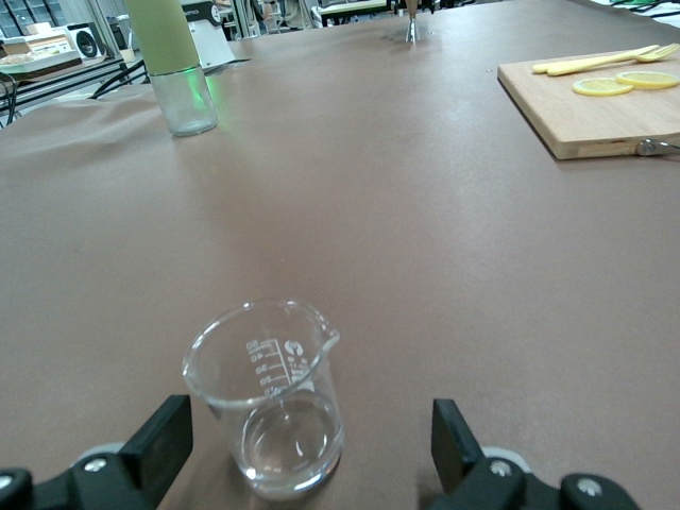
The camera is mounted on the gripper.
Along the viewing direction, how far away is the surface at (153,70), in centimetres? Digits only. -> 53.5
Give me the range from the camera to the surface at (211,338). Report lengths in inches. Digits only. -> 6.7
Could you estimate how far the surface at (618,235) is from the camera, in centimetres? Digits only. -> 25.3
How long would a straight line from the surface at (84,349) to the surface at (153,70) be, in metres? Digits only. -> 0.434
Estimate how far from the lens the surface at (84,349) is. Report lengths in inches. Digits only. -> 9.3
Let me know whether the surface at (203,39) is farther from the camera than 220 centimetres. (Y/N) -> N
